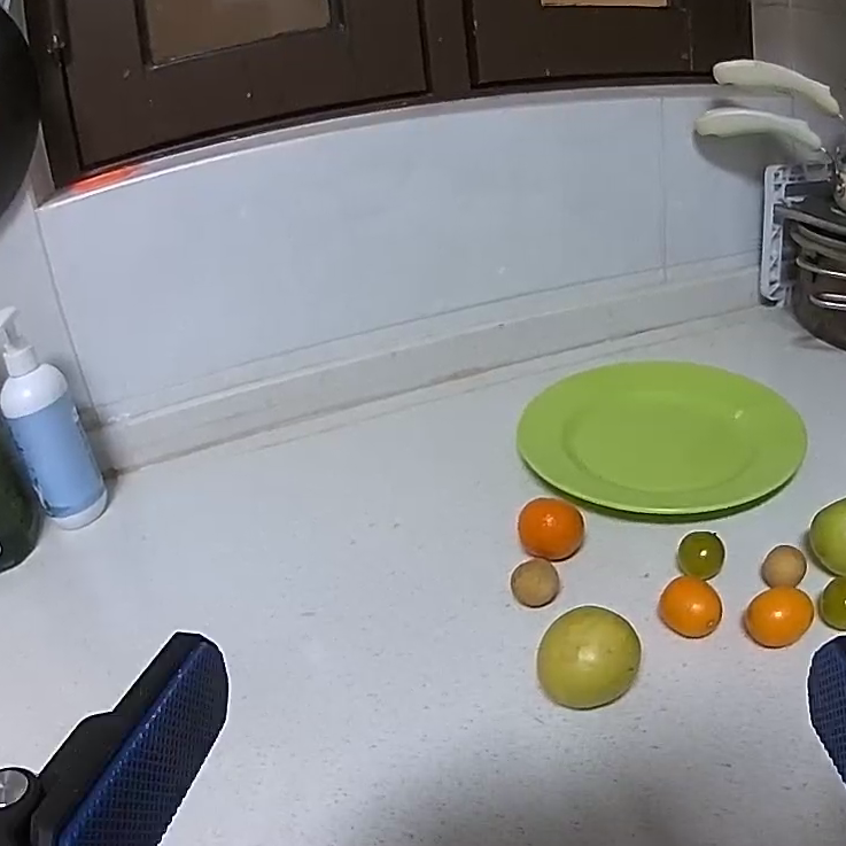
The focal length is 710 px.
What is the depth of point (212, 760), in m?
0.31
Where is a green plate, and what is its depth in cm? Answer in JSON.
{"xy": [656, 439], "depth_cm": 54.5}
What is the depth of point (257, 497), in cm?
52.4
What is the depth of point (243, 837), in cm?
27.5
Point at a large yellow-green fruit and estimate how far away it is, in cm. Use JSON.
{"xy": [586, 651], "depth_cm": 31.9}
